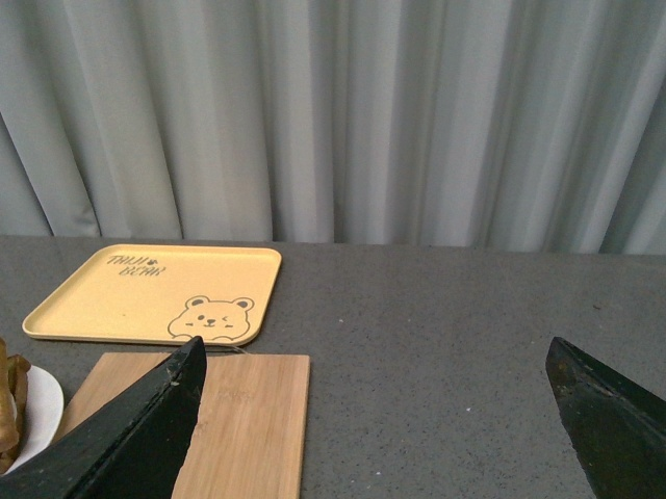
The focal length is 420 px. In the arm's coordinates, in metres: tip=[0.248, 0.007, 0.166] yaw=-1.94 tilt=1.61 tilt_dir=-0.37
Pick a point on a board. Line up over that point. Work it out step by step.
Board: pixel (240, 417)
Spot straight below the gripper: below the picture
Gap right in the picture ≈ -0.105 m
Gap up in the picture ≈ 0.200 m
Picture right, in the arm's axes = (cos(yaw), sin(yaw)) = (cos(-1.94), sin(-1.94)) = (-0.361, -0.933)
Picture up, in the arm's axes = (-sin(yaw), cos(yaw)) = (0.933, -0.361)
Move = gap right × picture right + gap up × picture up = -0.105 × (-0.361, -0.933) + 0.200 × (0.933, -0.361) = (0.225, 0.026) m
Target = tip + move = (0.248, 0.007) + (0.225, 0.026) = (0.473, 0.033) m
Length of the move = √(0.225² + 0.026²) = 0.226 m
Lined up already (within 0.02 m)? 0.226 ≥ 0.02, so no
